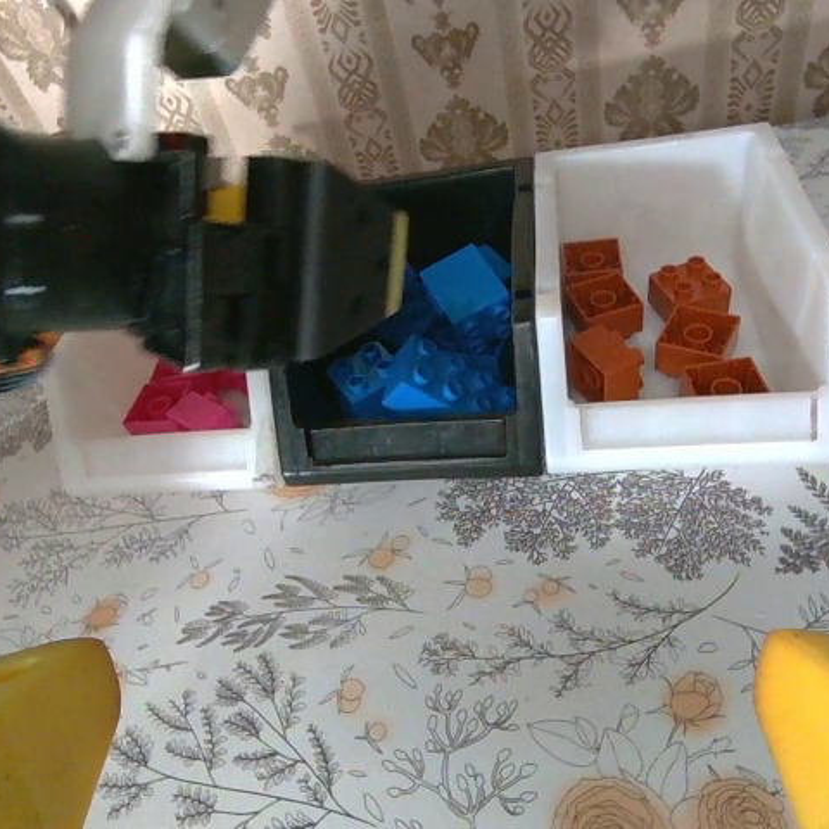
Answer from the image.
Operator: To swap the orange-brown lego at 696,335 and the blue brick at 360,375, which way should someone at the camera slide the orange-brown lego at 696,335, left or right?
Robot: left
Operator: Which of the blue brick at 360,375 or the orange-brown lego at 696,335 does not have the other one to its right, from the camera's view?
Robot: the orange-brown lego
